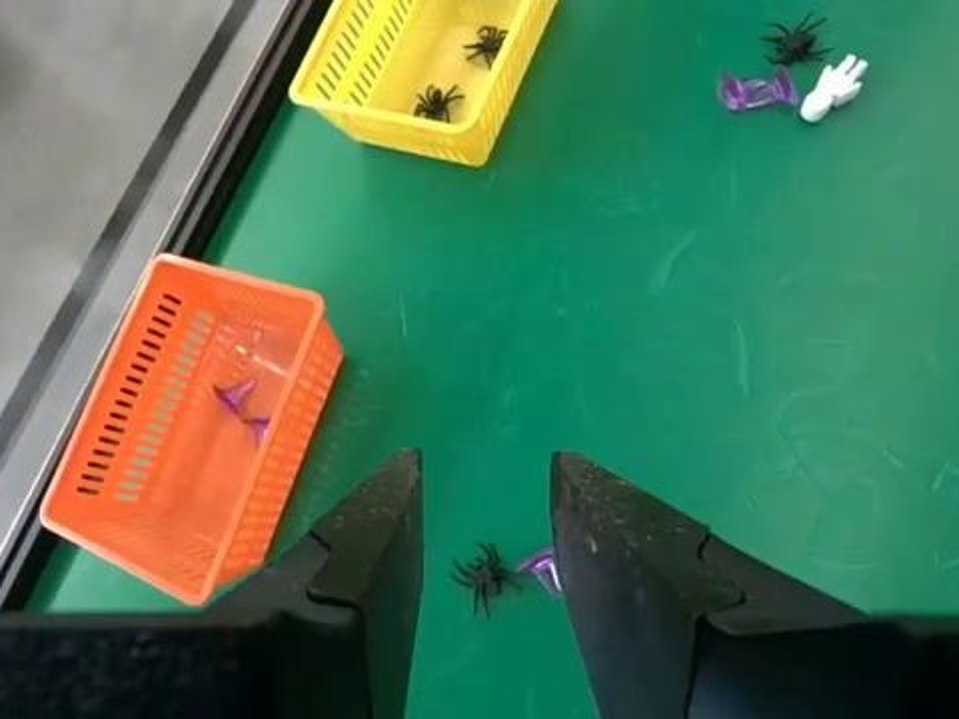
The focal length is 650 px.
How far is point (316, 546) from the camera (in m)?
0.071
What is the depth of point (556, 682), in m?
0.283
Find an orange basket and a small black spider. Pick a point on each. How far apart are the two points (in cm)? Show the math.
Orange basket: at (176, 472), depth ≈ 37.1 cm
Small black spider: at (434, 102), depth ≈ 38.4 cm
Offset in the image plane ≈ 26.3 cm
Depth offset = 38.4 − 37.1 = 1.3 cm
Distance = √(offset in the image plane² + depth offset²) = √(26.3² + 1.3²) = 26.3 cm
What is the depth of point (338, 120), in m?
0.365
